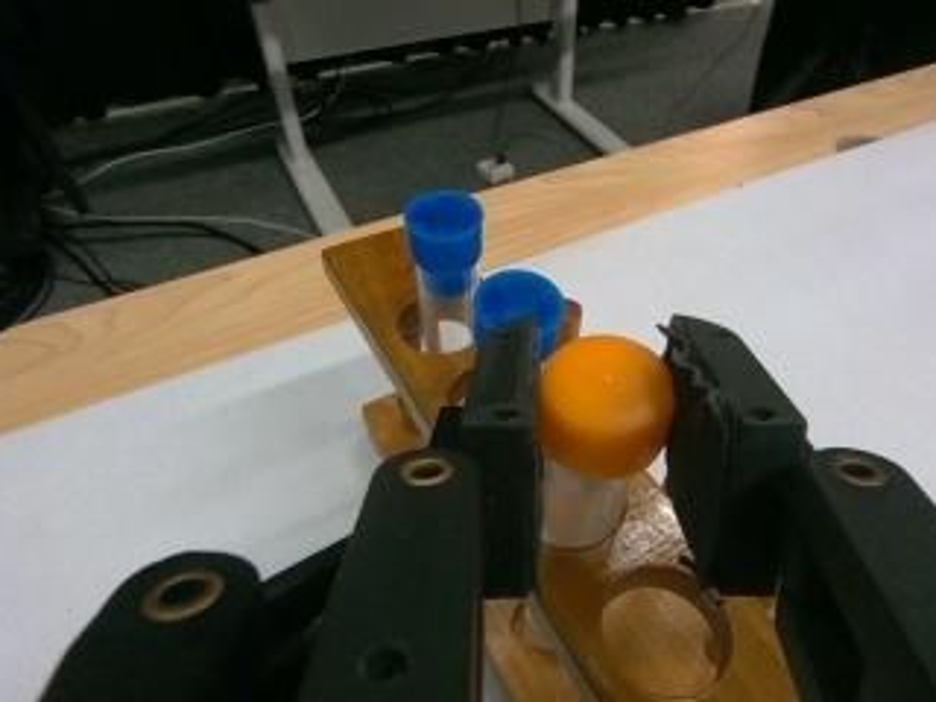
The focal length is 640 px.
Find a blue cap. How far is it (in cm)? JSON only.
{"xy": [443, 212], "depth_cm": 13.7}
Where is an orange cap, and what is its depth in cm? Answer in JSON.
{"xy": [606, 387], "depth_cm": 8.8}
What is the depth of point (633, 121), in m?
1.80
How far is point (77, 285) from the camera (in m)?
1.26
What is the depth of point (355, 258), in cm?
18.3
